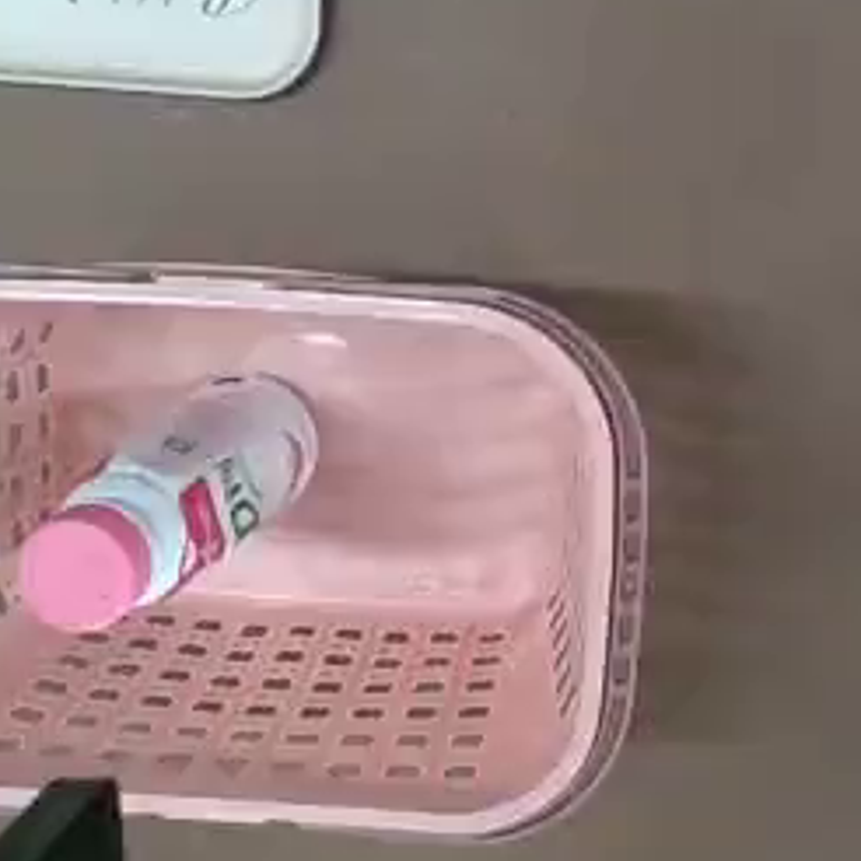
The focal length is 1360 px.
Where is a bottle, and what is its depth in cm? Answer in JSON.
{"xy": [222, 467], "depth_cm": 51.1}
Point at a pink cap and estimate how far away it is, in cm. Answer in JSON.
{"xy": [89, 561], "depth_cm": 43.3}
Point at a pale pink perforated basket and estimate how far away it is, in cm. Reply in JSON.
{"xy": [407, 659], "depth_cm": 60.6}
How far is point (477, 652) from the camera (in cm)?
61.4
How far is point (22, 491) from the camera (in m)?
0.602
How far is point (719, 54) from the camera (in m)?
0.609
